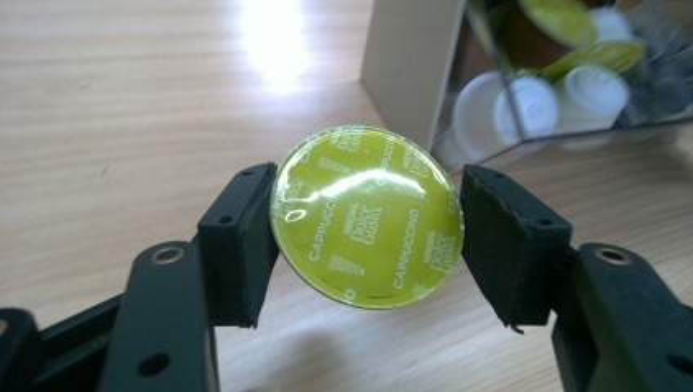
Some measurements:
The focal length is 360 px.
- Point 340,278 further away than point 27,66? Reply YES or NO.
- NO
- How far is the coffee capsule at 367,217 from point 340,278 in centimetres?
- 1.7 centimetres
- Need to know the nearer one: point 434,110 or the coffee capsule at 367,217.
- The coffee capsule at 367,217
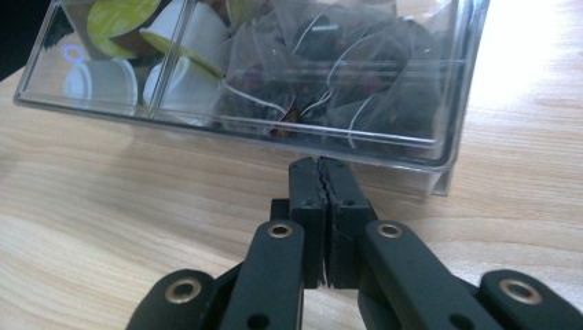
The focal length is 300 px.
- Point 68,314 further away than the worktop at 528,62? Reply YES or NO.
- NO
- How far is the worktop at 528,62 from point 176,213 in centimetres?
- 27.5 centimetres
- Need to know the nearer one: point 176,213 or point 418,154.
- Point 418,154
